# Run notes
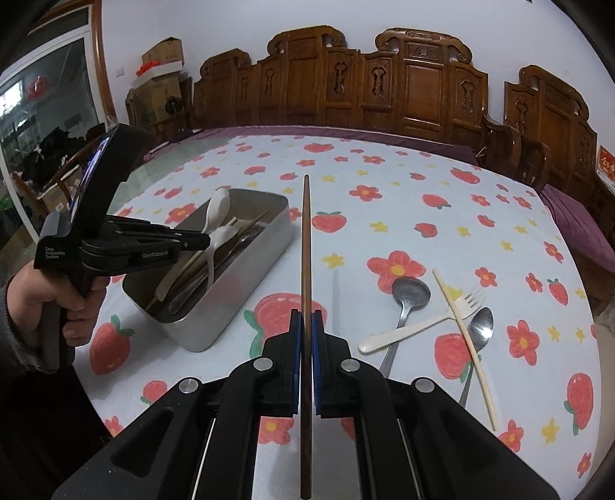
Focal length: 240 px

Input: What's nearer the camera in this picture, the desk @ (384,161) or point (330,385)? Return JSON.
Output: {"value": "point (330,385)"}
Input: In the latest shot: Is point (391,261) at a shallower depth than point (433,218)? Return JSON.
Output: {"value": true}
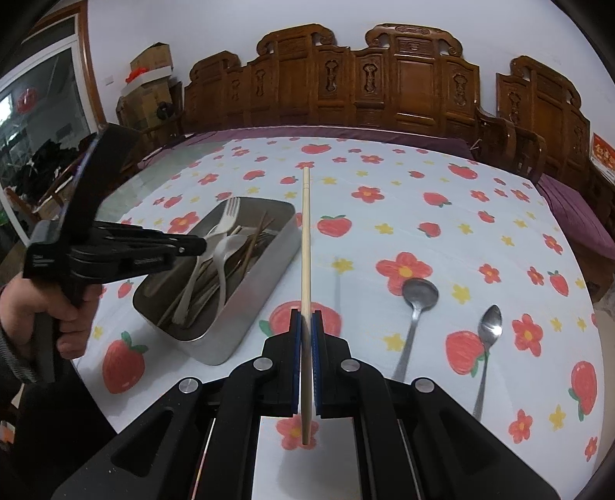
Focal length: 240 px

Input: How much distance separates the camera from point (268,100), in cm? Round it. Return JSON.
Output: {"value_cm": 129}
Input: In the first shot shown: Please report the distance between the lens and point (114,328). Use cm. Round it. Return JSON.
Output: {"value_cm": 22}
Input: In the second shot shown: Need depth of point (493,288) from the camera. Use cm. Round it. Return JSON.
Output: {"value_cm": 23}
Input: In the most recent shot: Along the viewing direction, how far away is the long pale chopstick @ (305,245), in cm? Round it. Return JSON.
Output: {"value_cm": 16}
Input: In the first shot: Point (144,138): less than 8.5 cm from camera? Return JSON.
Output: {"value": false}
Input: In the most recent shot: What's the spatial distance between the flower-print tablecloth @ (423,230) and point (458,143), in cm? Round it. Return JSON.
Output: {"value_cm": 95}
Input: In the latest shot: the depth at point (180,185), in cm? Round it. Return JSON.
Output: {"value_cm": 54}
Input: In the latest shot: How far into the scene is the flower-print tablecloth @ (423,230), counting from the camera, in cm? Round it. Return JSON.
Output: {"value_cm": 31}
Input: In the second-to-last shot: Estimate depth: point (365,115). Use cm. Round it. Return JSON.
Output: {"value_cm": 111}
